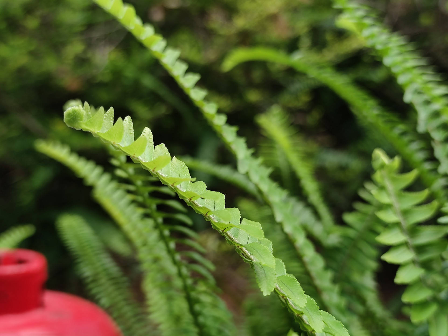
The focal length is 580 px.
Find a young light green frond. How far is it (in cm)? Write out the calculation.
Position in the image: (239, 152)
Endpoints: (105, 0), (342, 302)
Size in the image = √((342 − 105)² + (302 − 0)²) = 384 px
True size ≈ 22.4 cm
Depth = focal length × true size ÷ size in the image = 580 × 22.4 ÷ 384 = 33.8 cm
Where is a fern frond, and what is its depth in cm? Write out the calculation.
Position in the image: (295, 159)
Endpoints: (269, 110), (332, 228)
Size in the image = √((332 − 269)² + (228 − 110)²) = 134 px
True size ≈ 10.8 cm
Depth = focal length × true size ÷ size in the image = 580 × 10.8 ÷ 134 = 46.7 cm
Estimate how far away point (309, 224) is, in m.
0.42
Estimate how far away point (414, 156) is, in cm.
39.0
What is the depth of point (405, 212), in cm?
33.9
